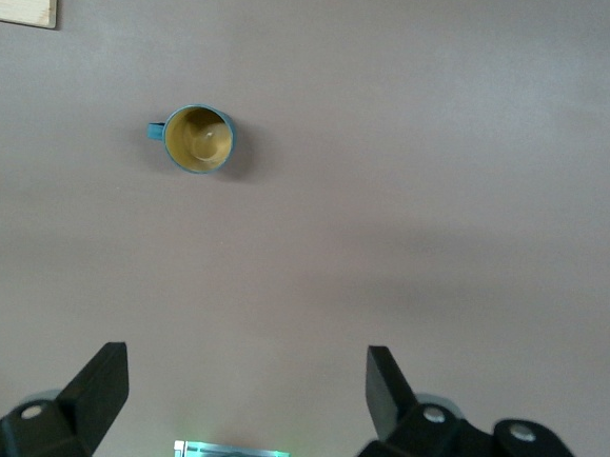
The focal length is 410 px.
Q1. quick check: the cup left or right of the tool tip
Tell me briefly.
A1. With the gripper as reference, the cup sits to the left.

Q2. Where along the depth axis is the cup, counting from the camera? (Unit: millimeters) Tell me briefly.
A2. From where the picture was taken, the cup is about 573 mm away.

